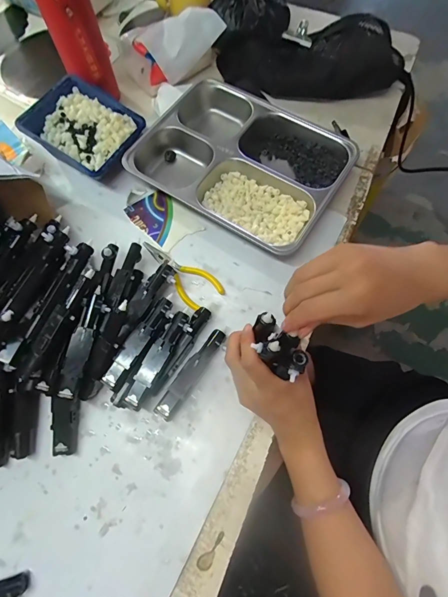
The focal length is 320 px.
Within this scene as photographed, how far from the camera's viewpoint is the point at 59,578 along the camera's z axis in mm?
330

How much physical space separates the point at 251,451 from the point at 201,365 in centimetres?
11.2

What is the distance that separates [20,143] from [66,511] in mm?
477

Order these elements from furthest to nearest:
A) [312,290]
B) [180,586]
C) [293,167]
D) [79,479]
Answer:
[293,167]
[79,479]
[180,586]
[312,290]

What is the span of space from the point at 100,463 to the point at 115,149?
1.318 feet

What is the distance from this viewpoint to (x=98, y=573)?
0.331 meters

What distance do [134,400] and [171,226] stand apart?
23.6 centimetres

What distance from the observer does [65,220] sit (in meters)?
0.460

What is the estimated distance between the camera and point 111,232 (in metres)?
0.450

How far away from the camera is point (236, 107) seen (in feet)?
1.634

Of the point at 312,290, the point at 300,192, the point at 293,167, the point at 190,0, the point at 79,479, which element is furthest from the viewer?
the point at 190,0

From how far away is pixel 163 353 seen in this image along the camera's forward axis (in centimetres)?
36.7

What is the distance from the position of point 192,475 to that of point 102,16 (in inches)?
31.08

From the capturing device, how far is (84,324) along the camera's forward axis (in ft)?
1.175

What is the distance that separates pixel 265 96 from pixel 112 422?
0.534 m

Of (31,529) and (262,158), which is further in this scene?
(262,158)

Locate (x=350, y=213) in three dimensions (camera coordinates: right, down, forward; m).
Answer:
(0.179, -0.120, 0.458)

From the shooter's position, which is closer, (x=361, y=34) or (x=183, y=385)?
(x=183, y=385)

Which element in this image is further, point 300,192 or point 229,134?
point 229,134

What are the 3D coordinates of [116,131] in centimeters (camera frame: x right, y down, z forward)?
(-15.0, -23.3, 44.9)

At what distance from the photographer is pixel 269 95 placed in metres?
0.528

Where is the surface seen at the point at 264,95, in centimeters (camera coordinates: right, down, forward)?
(6.7, -33.2, 52.7)

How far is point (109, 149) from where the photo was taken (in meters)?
0.447
